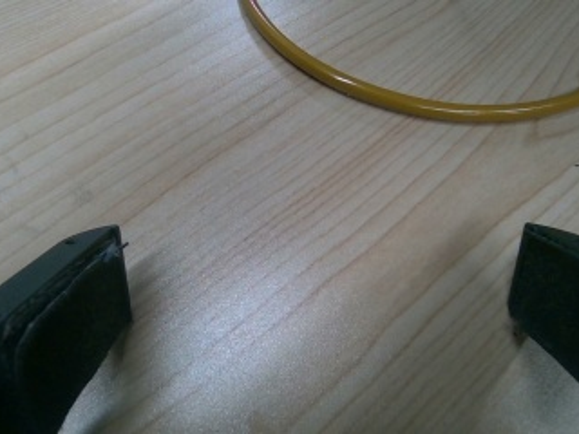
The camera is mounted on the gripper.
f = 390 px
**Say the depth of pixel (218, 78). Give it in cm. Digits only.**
13.8

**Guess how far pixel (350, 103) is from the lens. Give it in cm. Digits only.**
13.2

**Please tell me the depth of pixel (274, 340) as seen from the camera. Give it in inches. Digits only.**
3.9

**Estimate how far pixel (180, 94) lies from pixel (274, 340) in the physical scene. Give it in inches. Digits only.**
3.5

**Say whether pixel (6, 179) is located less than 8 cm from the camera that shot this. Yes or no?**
No.

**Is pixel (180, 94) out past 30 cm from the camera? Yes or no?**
No.

